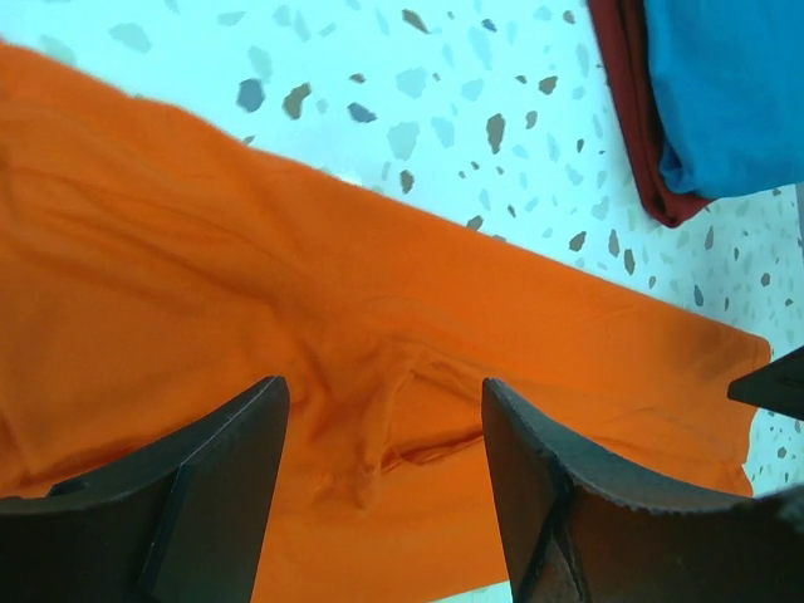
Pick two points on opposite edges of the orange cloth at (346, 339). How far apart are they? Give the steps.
Real span ≈ 18.7 cm
Edges: (262, 552), (400, 204)
Apparent span = √((400 - 262)² + (552 - 204)²) = 374 px
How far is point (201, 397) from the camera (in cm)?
21.8
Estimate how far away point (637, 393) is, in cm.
37.7
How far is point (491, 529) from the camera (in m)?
0.307
